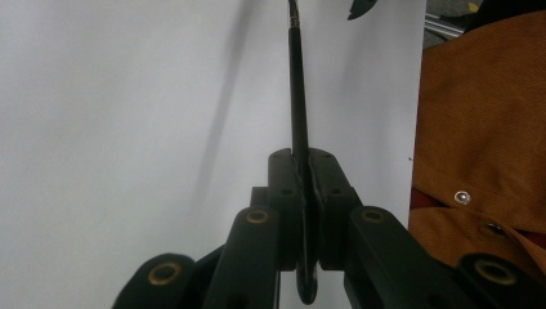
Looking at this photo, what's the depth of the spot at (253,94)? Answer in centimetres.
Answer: I'd estimate 17.8 centimetres.
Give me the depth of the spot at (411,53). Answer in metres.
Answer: It's 0.209 metres away.
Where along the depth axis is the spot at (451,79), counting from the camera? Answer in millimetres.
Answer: Maybe 249 millimetres.
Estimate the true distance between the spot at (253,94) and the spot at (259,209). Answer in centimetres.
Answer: About 11.6 centimetres.
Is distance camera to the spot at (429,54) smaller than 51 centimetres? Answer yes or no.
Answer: Yes.
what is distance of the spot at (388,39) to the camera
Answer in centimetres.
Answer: Roughly 21.0 centimetres from the viewpoint.
